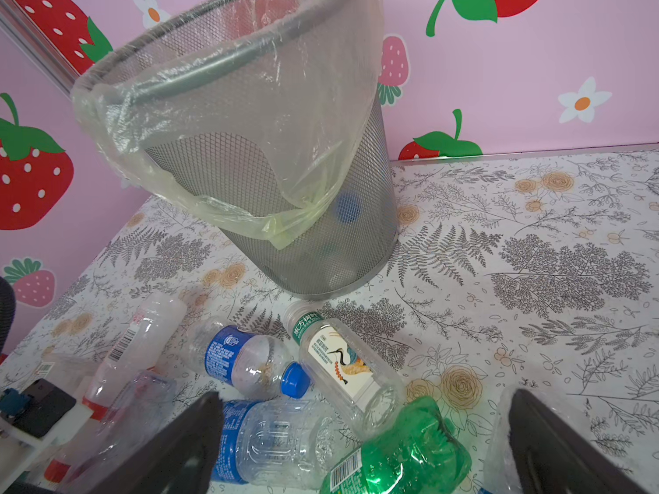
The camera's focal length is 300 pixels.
To grab the green bottle at (407,469), do I steer left or right?
a) right b) left
a)
how much distance between gripper fingers and the white-labelled bottle at (358,381)
a) 17.1cm b) 12.1cm c) 8.6cm
a)
Which way, up or down in its own camera frame, should the end effector shift to point directly at the green bottle at (407,469)?
a) down b) up
a)
Advance the TCP 10cm along its approach direction: would it remain short of the green bottle at (407,469)?
a) No b) Yes
a)
